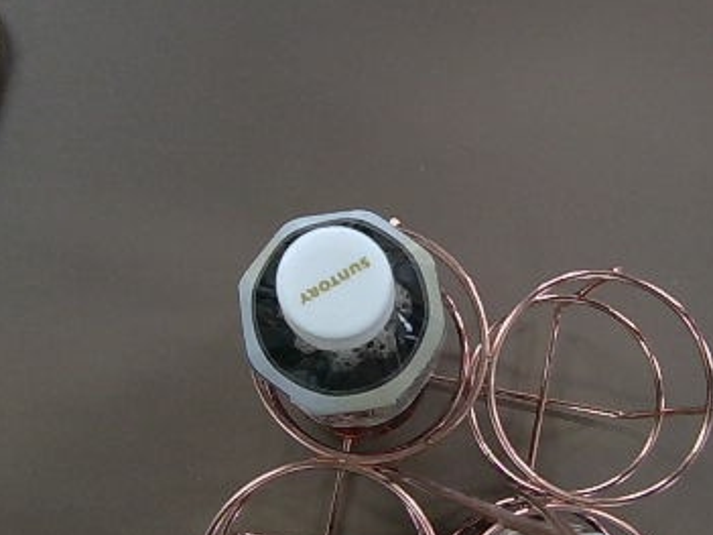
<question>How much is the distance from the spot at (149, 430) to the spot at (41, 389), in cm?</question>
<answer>5.1</answer>
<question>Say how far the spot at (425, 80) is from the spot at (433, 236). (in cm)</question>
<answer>8.3</answer>
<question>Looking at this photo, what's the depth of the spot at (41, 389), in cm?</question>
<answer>44.5</answer>
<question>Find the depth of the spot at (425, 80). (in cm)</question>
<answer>49.1</answer>
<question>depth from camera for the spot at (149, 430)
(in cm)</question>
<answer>44.5</answer>
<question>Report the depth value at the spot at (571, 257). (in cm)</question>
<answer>47.8</answer>
